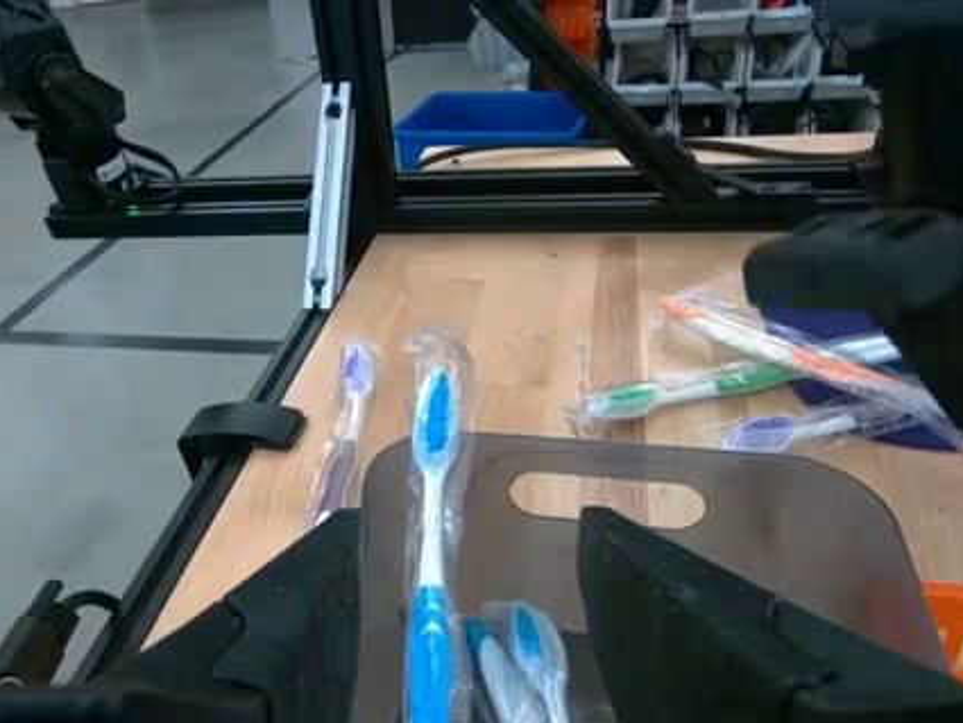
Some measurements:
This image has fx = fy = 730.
1. what move, relative to the hand itself, reaches the toothbrush near (x=538, y=635)
Give it in m. Number only. Positive means right and down and forward.
0.03, 0.10, 0.10
